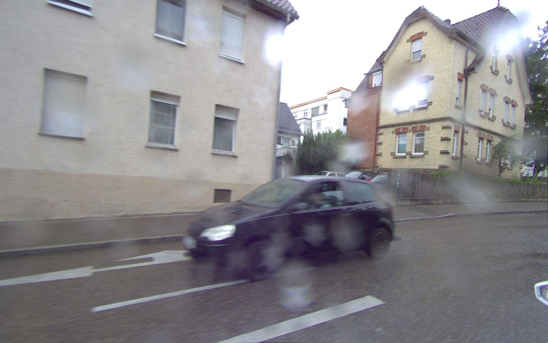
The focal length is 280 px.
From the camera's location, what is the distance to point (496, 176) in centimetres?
1720

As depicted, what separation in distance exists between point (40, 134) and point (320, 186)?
6646 millimetres

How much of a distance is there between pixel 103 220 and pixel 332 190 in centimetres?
593

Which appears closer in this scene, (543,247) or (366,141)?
(543,247)

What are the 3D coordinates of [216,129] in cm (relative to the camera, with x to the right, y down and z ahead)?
(-200, -142, 940)

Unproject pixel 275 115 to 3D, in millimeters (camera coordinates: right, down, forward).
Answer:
(-16, -1998, 9991)

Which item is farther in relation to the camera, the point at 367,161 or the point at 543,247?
the point at 367,161

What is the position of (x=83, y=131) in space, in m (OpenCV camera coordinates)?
(-4.87, -1.02, 7.10)

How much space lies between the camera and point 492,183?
16.2 metres

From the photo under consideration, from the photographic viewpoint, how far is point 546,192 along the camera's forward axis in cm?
1841

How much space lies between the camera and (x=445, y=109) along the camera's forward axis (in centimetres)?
1699

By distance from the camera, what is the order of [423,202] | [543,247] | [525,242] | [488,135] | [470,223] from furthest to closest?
[488,135] > [423,202] > [470,223] > [525,242] > [543,247]

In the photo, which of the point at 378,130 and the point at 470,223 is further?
the point at 378,130

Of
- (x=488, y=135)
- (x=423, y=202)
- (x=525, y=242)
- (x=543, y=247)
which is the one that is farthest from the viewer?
(x=488, y=135)

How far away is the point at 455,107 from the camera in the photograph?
57.6 ft

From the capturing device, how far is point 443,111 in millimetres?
17044

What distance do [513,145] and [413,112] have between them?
10.6 m

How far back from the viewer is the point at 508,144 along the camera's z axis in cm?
1902

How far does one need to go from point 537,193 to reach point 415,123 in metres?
8.85

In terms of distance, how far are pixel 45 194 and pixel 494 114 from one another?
25.6 meters

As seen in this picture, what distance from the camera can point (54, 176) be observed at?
22.2 feet

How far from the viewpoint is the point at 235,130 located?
945 centimetres

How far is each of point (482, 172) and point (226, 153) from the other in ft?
62.6
